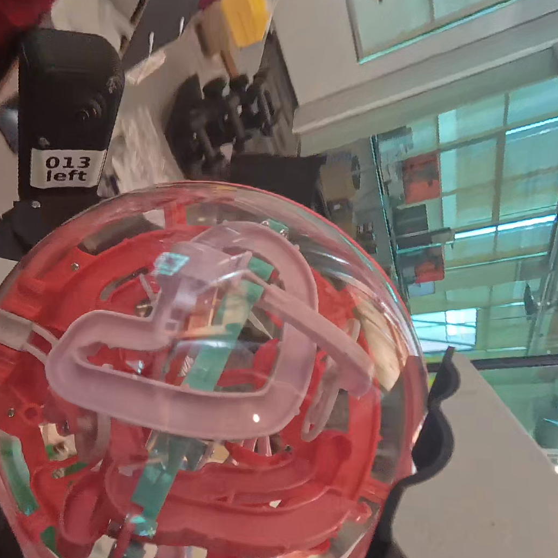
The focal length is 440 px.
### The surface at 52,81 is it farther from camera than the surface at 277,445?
Yes

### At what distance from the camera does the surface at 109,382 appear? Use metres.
Roughly 0.099 metres

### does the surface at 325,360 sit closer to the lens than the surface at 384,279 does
Yes

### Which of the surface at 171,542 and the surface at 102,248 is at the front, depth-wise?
The surface at 171,542

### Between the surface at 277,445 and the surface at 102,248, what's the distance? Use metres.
Roughly 0.078 metres

